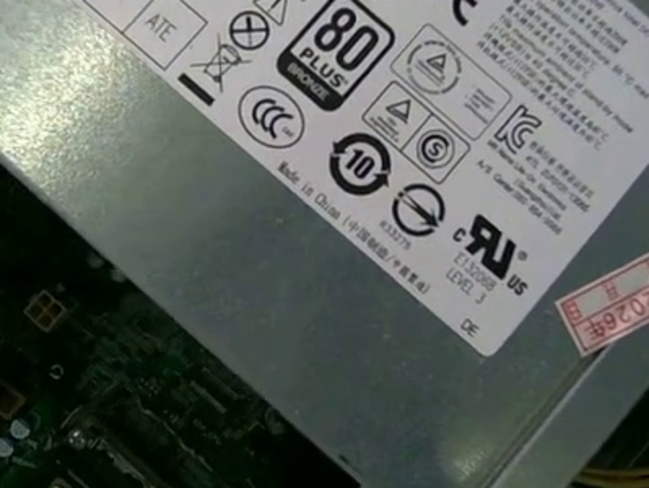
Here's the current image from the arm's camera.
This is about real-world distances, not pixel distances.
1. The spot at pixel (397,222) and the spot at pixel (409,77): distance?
around 16mm
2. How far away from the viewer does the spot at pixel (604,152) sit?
around 76mm
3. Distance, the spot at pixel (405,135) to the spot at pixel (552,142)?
around 17mm
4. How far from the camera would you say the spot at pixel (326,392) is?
around 72mm
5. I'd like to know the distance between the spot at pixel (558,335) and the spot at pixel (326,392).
around 27mm
